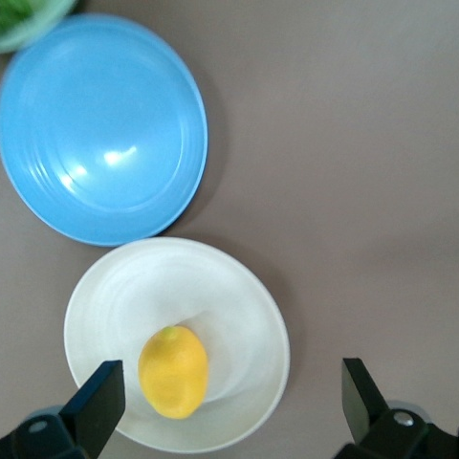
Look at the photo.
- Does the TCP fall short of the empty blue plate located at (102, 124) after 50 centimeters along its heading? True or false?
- false
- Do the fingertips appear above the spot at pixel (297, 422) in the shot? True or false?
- True.
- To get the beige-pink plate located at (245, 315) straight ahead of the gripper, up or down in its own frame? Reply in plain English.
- In the tool frame, the vertical direction toward the beige-pink plate located at (245, 315) is down.
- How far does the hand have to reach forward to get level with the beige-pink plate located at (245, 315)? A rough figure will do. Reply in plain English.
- I'd say 19 centimeters.
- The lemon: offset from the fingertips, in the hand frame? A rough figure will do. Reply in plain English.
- To get to the lemon: 6 centimeters left, 9 centimeters down and 16 centimeters forward.
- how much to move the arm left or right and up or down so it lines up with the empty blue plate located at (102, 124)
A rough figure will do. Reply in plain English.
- The offset is 13 centimeters left and 14 centimeters up.
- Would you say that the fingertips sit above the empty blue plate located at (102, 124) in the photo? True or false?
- False.
